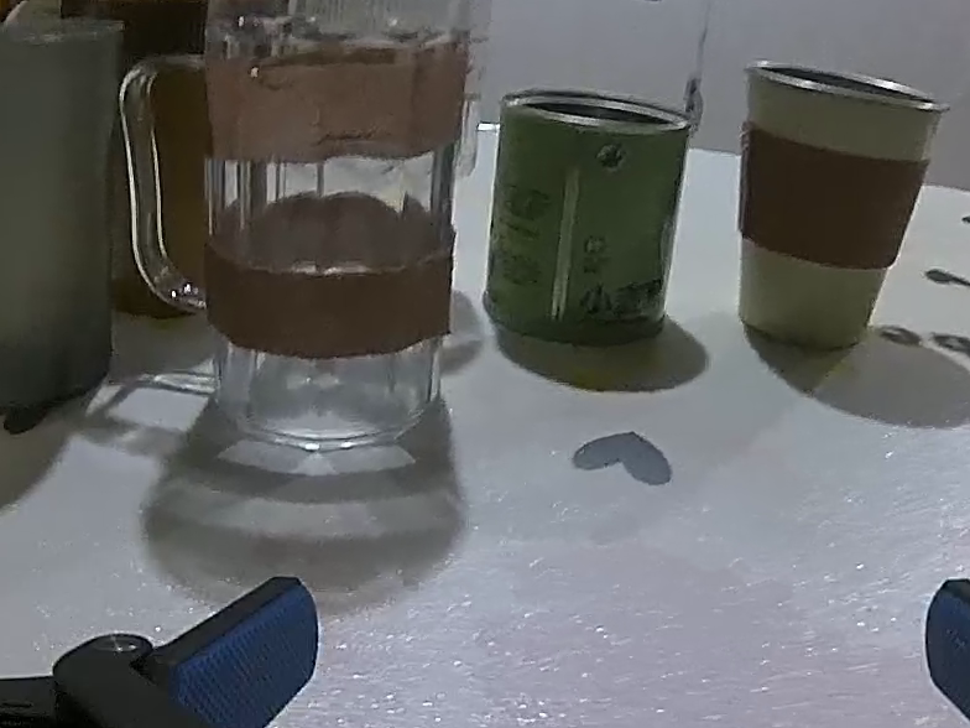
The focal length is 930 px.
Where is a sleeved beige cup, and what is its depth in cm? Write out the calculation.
Pixel: (835, 206)
Edge pixels: (739, 195), (907, 226)
Apparent size = sqrt((907 - 739)^2 + (226 - 195)^2) = 171 px
True size ≈ 6.8 cm
Depth = focal length * true size / apparent size = 930 * 6.8 / 171 = 37.0 cm
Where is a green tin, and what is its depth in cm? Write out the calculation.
Pixel: (588, 218)
Edge pixels: (490, 206), (676, 230)
Apparent size = sqrt((676 - 490)^2 + (230 - 206)^2) = 188 px
True size ≈ 7.1 cm
Depth = focal length * true size / apparent size = 930 * 7.1 / 188 = 35.1 cm
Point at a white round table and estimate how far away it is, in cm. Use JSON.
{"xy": [749, 583], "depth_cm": 22.3}
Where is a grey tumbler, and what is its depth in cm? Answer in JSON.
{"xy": [12, 212], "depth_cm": 22.3}
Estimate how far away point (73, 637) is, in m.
0.169
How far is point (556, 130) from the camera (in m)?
0.318
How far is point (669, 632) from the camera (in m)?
0.204
